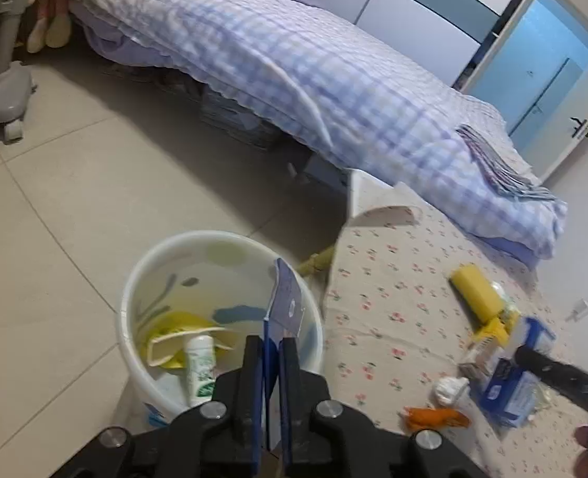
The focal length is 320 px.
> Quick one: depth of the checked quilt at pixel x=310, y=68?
61.0 cm
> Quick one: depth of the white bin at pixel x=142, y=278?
25.2 cm
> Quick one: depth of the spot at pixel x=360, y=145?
61.0 cm
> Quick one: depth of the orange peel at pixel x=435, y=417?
24.6 cm
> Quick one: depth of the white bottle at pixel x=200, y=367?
34.4 cm
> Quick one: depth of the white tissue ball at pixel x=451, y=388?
27.7 cm
